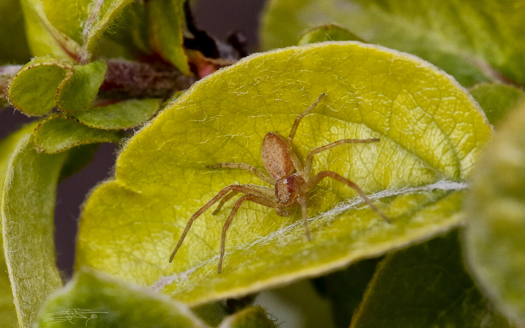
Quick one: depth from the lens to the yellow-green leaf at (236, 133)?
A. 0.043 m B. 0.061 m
A.
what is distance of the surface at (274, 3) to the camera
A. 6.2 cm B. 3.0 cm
A.
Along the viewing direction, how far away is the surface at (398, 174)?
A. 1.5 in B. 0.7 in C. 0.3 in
A.
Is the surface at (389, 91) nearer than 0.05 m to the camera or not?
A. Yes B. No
A.
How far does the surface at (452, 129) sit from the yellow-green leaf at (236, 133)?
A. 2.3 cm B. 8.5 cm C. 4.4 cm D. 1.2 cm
D.
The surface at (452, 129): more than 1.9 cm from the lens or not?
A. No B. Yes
B.
